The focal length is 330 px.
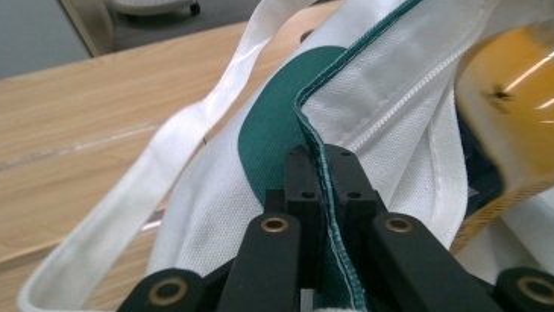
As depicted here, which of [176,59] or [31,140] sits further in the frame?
[176,59]

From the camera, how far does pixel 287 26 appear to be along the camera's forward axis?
0.42 metres

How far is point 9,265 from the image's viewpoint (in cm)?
22.8

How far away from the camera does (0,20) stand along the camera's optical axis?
1107mm

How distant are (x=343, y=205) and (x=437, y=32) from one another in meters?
0.10

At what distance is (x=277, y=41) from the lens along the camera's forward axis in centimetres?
39.3

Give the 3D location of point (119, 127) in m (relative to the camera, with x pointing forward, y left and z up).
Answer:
(0.314, 0.149, 0.027)

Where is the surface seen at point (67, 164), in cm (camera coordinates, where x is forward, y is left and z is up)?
(28.8, 18.1, -0.7)

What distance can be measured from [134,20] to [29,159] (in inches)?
68.36

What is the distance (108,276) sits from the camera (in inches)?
8.55

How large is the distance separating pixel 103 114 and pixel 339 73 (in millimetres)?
278

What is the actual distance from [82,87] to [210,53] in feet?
0.47

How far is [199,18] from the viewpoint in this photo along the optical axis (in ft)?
5.66

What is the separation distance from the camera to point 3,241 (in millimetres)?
241

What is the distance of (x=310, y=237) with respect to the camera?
0.08 m

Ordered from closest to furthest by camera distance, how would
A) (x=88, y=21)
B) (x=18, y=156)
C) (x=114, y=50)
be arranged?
(x=18, y=156), (x=88, y=21), (x=114, y=50)

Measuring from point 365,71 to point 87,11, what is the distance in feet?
5.07

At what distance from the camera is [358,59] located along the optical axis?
133 millimetres

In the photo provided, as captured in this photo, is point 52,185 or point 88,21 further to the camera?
point 88,21

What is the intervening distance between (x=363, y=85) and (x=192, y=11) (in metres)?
1.87

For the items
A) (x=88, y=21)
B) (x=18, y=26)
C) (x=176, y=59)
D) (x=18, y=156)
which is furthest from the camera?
(x=88, y=21)

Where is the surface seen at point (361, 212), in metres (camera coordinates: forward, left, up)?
(0.079, -0.020, -0.014)
